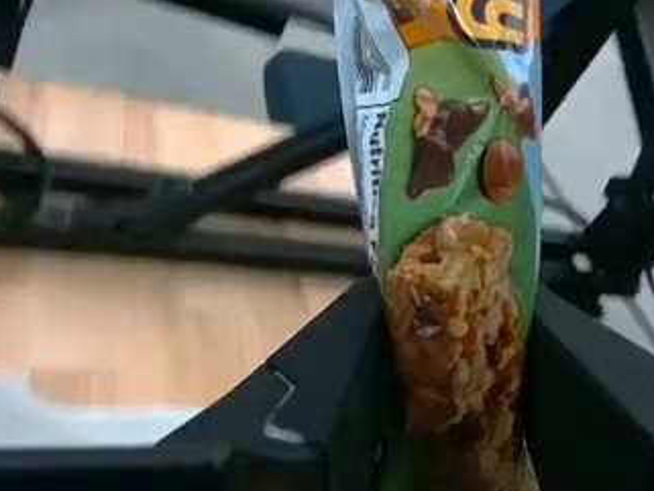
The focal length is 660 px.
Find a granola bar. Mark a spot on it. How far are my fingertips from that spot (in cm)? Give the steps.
Where the fingertips would meet: at (447, 309), depth ≈ 11.0 cm
Granola bar: at (447, 402), depth ≈ 8.6 cm
Ahead = object depth - fingertip depth = 8.6 - 11.0 = -2.4 cm
Right of the fingertips ≈ -0.2 cm
Down from the fingertips ≈ 0.8 cm
Straight-line distance = √(ahead² + right² + down²) = √((-2.4)² + (-0.2)² + 0.8²) = 2.5 cm
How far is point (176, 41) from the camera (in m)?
2.045
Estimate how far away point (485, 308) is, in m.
0.084
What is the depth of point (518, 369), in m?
0.088
